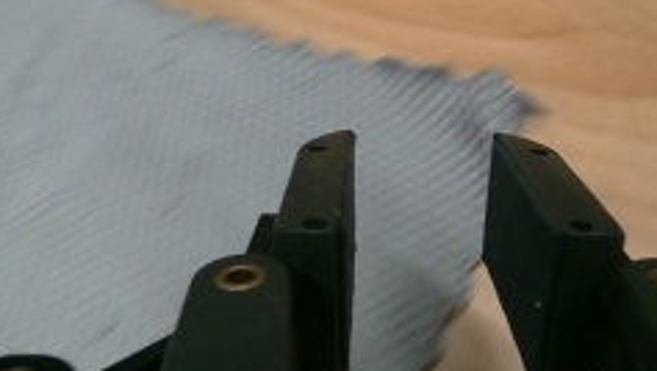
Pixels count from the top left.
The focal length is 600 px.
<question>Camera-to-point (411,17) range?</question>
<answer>16.9 centimetres or so.</answer>
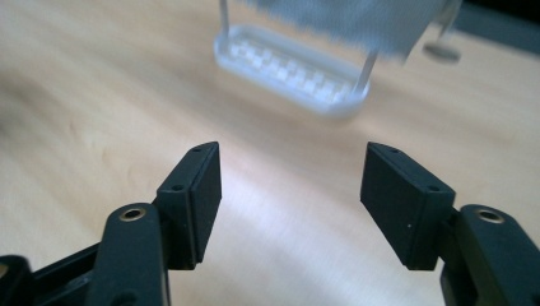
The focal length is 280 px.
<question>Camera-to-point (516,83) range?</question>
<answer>33.6 centimetres or so.</answer>
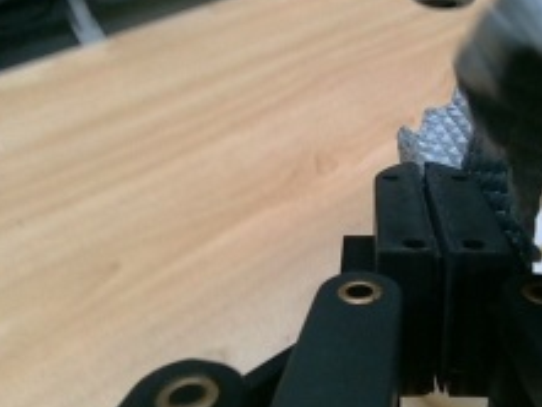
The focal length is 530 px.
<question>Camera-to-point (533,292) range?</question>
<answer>6.8 centimetres or so.</answer>
